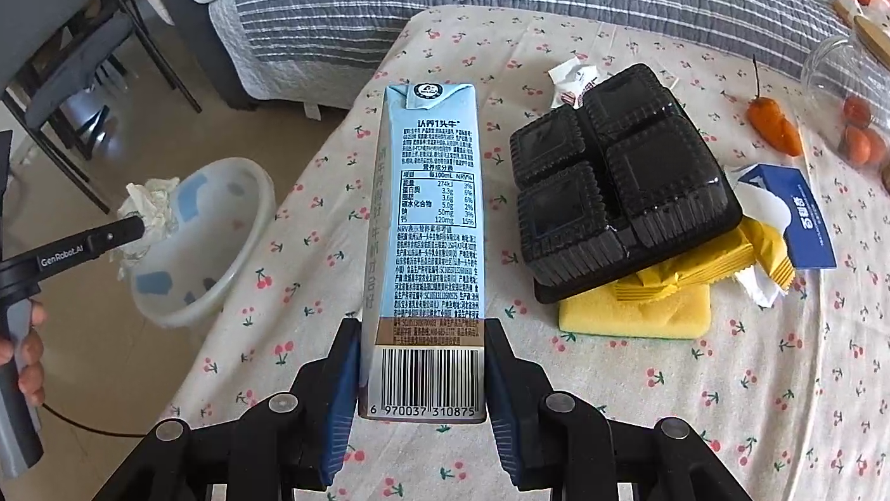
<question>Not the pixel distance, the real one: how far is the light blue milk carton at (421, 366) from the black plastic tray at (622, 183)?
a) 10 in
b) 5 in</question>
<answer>b</answer>
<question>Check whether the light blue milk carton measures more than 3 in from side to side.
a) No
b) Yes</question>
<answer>a</answer>
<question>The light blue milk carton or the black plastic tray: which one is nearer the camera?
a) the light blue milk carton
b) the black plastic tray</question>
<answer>a</answer>
